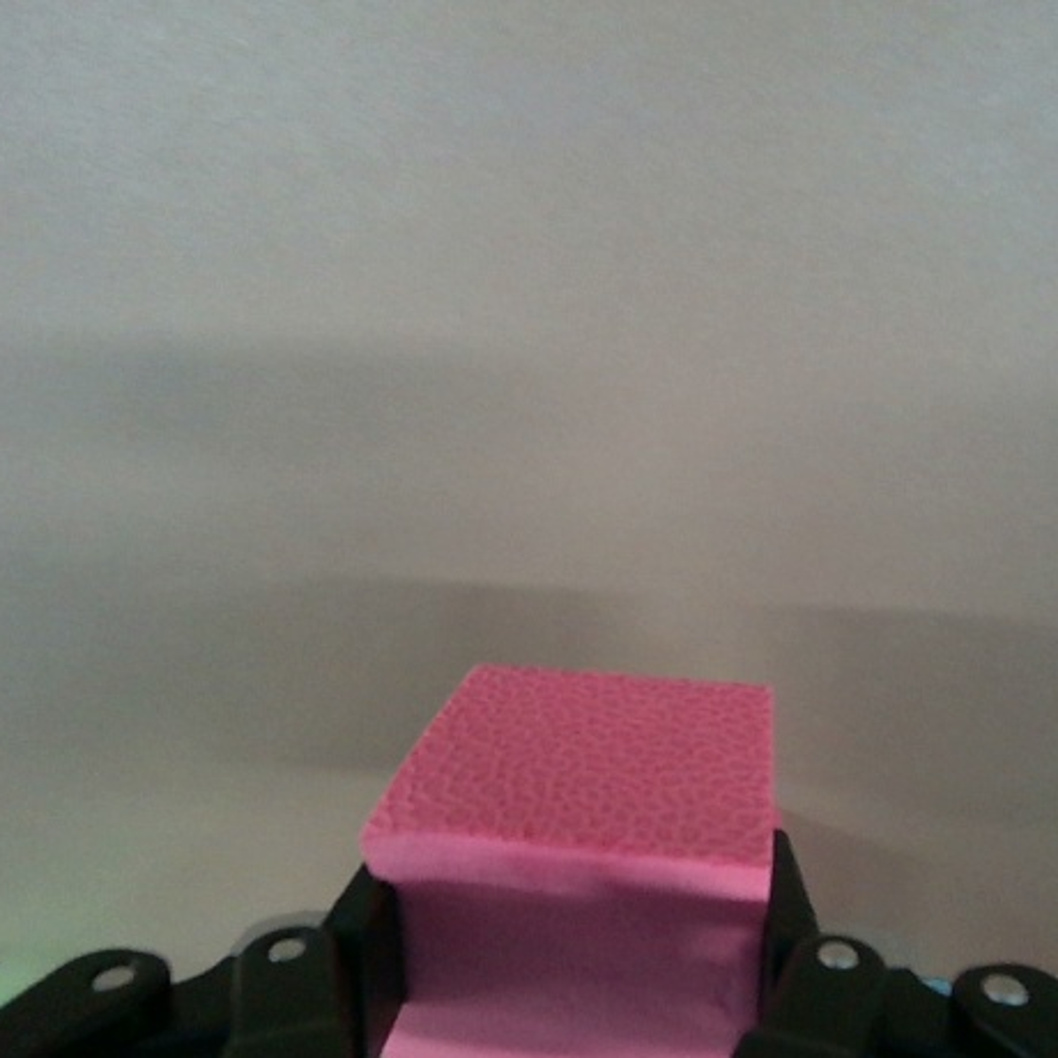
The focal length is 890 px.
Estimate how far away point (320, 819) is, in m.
0.321
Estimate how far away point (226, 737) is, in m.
0.312
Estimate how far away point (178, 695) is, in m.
0.308
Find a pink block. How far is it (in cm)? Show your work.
Location: (571, 833)
Edges: (396, 885), (767, 885)
Apparent size = 767 - 396 = 371 px
Physical size: about 5.6 cm
Depth = focal length * physical size / apparent size = 890 * 5.6 / 371 = 13.4 cm
